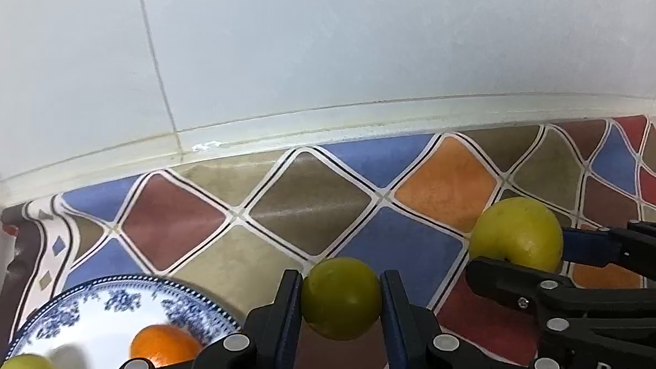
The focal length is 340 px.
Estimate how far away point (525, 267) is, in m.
0.127
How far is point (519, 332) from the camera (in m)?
0.170
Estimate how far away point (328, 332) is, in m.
0.109
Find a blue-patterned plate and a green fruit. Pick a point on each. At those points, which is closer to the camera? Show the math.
Blue-patterned plate: at (86, 328), depth: about 16.3 cm
Green fruit: at (339, 292), depth: about 10.7 cm
Comparison: 10.7 < 16.3
Closer to the camera: green fruit
